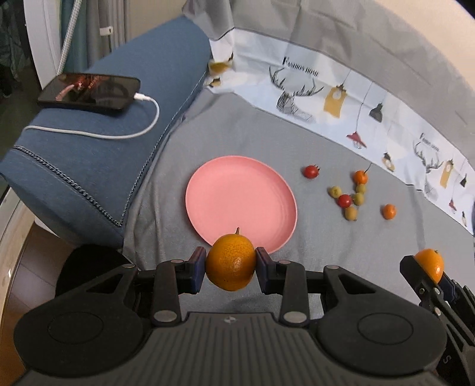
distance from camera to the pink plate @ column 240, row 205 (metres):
0.39
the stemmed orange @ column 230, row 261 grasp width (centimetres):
4
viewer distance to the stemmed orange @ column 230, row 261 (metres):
0.13
